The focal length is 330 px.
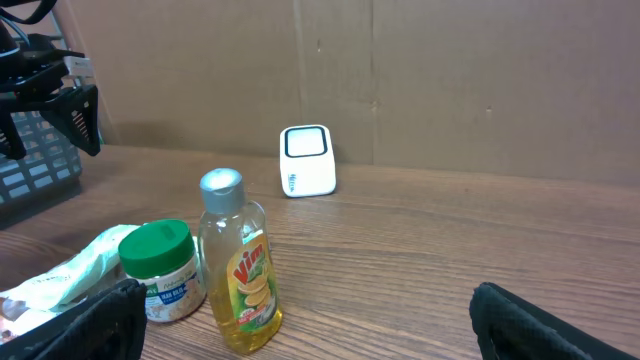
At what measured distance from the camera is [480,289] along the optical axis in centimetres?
9.1

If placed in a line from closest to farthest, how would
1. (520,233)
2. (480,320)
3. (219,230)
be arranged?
1. (480,320)
2. (219,230)
3. (520,233)

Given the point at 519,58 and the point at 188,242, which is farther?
the point at 519,58

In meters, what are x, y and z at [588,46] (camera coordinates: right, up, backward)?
(0.379, 0.185, -0.449)

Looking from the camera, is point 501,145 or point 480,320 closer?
point 480,320

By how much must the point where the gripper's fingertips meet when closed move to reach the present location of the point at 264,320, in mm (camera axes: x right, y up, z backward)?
(-46, -89, -188)

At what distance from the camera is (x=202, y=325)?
31.9 cm

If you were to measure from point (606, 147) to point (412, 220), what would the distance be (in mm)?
325

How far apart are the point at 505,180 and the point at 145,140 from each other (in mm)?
877

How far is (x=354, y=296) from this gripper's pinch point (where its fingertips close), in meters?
0.263

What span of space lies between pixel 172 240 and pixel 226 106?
483 mm

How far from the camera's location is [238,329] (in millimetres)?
274

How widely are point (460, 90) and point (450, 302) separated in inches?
14.11

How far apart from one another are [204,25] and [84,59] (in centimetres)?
32.2

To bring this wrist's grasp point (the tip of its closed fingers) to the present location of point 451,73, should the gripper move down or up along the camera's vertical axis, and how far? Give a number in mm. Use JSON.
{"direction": "up", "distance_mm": 207}

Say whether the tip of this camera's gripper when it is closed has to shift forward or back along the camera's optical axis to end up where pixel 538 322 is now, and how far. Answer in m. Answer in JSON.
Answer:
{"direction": "back", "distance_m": 0.026}

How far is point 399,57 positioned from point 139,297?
1.805 ft

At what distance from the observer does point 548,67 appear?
47.6 cm

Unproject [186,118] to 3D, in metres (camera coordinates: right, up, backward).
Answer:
(-0.323, 0.149, -0.801)

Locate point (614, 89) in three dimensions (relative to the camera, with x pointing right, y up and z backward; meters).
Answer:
(0.422, 0.127, -0.456)

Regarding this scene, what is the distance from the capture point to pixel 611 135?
1.572 ft

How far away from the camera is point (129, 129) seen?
90.9 centimetres

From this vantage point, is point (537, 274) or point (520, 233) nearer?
point (537, 274)

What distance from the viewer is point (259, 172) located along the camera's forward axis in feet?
2.162

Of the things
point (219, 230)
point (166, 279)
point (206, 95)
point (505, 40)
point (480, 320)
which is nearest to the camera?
point (480, 320)

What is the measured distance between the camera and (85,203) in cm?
58.8

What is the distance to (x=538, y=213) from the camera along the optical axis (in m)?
0.448
